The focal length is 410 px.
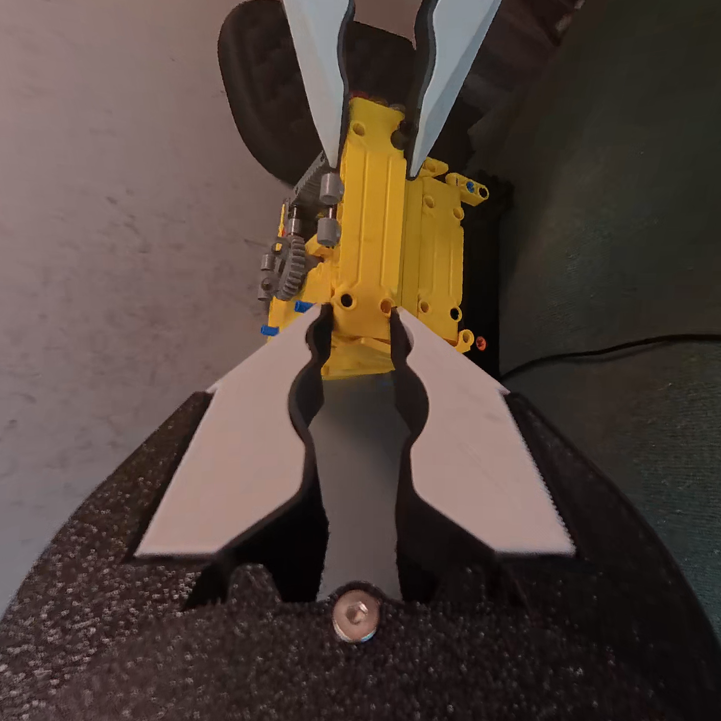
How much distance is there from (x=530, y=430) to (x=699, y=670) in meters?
0.043

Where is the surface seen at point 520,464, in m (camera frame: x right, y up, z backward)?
(0.031, -0.020, -0.078)

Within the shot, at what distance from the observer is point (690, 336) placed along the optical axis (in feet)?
0.446

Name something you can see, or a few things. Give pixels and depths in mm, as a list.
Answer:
- grey gear [288,265]: 170 mm
- dark green garment [673,342]: 141 mm

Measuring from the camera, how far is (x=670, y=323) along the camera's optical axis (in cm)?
14.1

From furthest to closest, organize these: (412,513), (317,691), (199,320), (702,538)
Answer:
(199,320), (702,538), (412,513), (317,691)

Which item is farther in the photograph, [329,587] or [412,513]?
[329,587]

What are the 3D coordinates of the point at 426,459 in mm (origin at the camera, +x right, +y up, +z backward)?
(13, -19, -79)

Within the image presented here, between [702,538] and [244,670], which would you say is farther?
[702,538]

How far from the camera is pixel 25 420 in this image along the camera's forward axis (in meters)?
0.166

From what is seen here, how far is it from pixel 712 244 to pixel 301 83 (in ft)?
0.756

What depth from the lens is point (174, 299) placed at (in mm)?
204

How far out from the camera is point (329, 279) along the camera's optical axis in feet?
0.504

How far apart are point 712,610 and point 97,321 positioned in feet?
0.835

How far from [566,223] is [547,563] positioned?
157 mm

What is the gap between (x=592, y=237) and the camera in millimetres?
165

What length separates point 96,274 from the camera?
0.190 metres

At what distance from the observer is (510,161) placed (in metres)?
0.217
